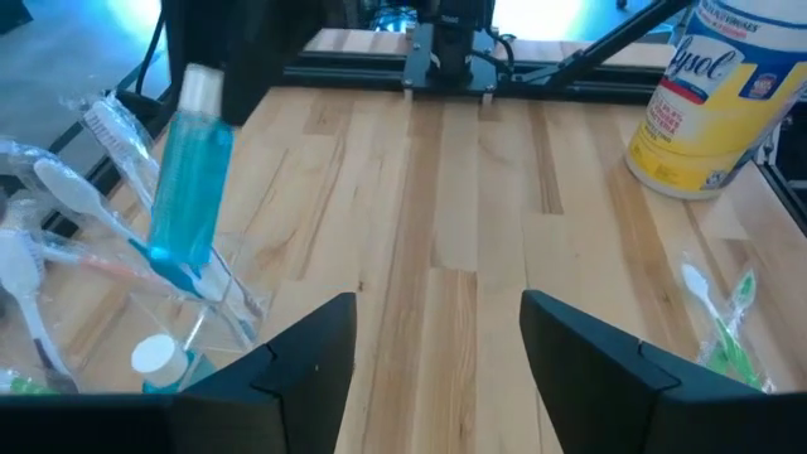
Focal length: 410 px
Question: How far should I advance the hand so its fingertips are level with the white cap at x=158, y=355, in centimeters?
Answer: Approximately 9.0 centimeters.

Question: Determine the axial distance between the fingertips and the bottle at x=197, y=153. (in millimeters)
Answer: It's 93 millimeters.

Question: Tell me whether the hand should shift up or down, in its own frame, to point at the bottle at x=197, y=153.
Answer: It's up.

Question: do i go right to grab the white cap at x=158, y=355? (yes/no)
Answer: no

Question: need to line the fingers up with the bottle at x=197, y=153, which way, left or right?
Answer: left

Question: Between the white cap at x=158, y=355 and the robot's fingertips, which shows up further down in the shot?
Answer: In the shot, the white cap at x=158, y=355 appears further down.

